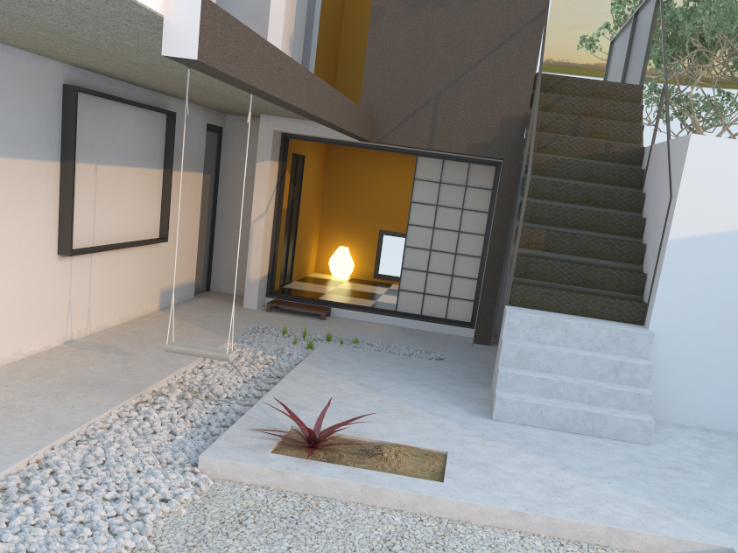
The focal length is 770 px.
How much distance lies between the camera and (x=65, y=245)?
6199 millimetres

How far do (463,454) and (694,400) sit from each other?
8.05ft

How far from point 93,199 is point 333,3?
5.66 m

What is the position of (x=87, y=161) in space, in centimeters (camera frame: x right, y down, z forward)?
(-229, -92, 649)

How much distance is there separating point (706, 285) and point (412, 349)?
2946 millimetres

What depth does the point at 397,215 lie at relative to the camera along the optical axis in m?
11.9

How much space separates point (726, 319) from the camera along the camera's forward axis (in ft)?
19.8

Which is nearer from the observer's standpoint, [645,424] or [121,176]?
[645,424]

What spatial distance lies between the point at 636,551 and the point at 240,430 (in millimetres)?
2394

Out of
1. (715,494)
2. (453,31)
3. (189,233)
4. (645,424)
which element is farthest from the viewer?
(189,233)

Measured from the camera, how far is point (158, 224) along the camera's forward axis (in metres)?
8.06

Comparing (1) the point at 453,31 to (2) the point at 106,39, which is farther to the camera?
(1) the point at 453,31

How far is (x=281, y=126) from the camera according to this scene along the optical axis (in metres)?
8.86

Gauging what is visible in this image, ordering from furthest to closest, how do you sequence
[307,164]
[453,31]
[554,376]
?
[307,164] > [453,31] > [554,376]

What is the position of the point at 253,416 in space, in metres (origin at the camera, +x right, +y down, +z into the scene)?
(-0.75, 0.91, 4.98)

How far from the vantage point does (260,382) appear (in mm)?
6043

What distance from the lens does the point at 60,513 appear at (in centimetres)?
352

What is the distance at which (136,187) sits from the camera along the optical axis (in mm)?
7446

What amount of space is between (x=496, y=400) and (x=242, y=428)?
1.92 m

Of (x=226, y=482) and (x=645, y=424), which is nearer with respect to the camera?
(x=226, y=482)

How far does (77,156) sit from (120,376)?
1850mm

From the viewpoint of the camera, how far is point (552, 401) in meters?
5.65

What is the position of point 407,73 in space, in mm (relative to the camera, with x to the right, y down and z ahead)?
(402, -2082, 8295)
